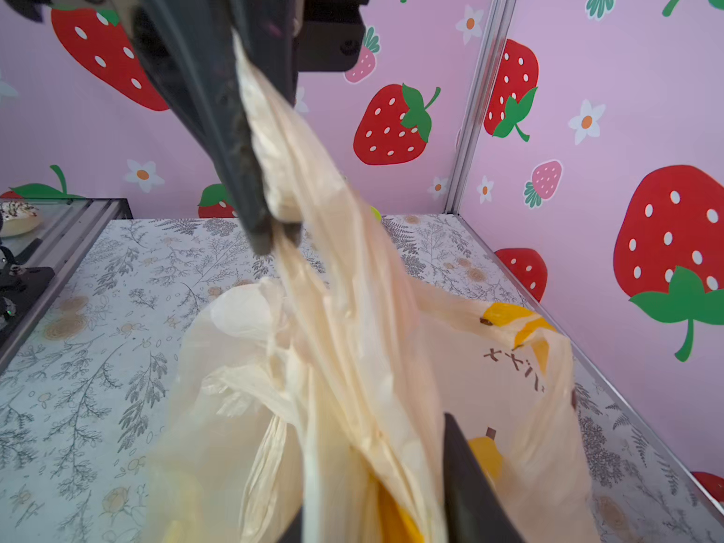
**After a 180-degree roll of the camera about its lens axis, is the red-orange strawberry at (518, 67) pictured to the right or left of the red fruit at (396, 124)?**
left

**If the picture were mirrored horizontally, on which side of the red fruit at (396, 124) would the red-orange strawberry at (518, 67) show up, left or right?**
left

